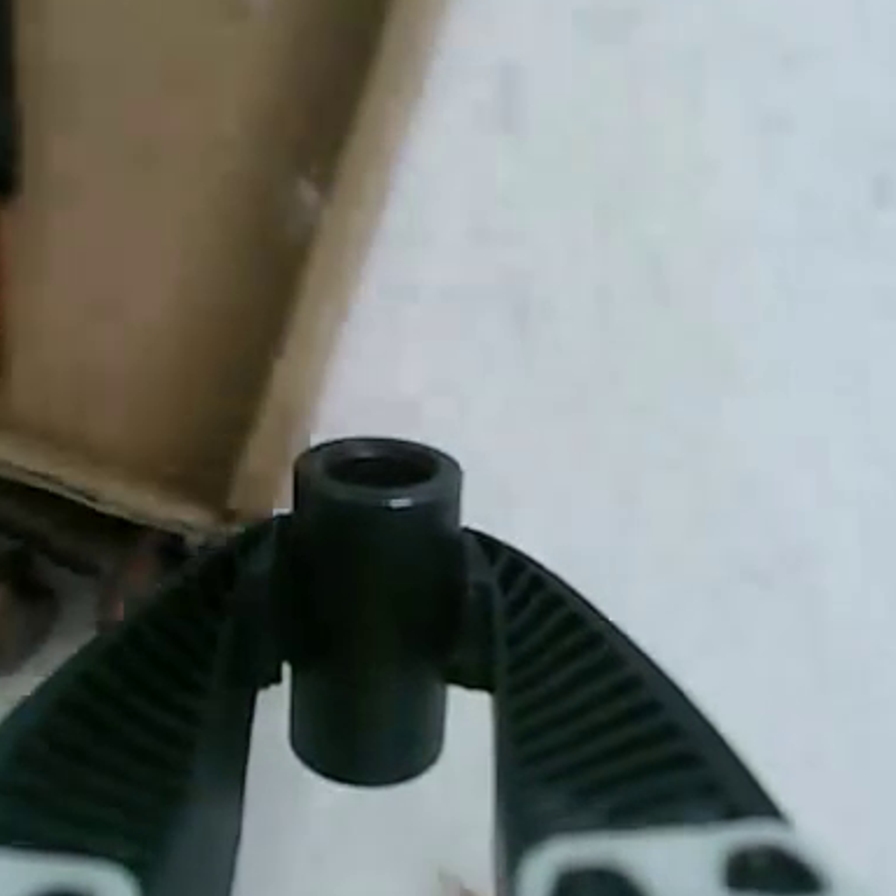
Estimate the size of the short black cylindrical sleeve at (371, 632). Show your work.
Actual span ≈ 4.0 cm
Edges: (355, 784), (393, 440)
Span in the image = √((393 − 355)² + (784 − 440)²) = 346 px
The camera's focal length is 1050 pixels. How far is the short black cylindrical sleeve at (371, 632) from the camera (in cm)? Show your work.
Depth = focal length × actual span / span in the image = 1050 × 4.0 / 346 = 12.1 cm
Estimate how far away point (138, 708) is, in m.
0.10
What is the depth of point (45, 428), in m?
0.17
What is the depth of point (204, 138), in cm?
18.1
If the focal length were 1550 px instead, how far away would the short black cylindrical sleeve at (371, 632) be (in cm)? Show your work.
Depth = focal length × actual span / span in the image = 1550 × 4.0 / 346 = 17.9 cm
